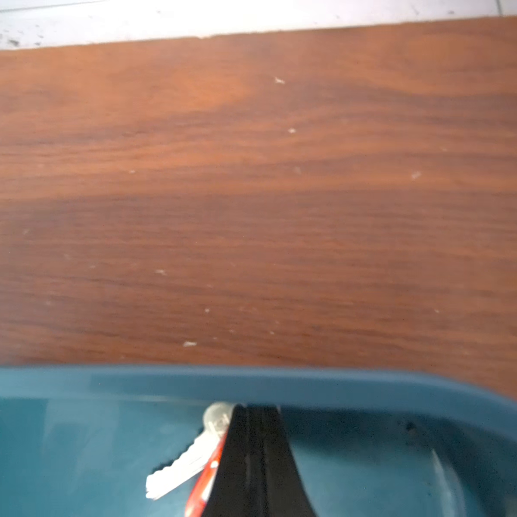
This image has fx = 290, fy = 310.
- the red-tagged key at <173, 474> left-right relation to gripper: Left
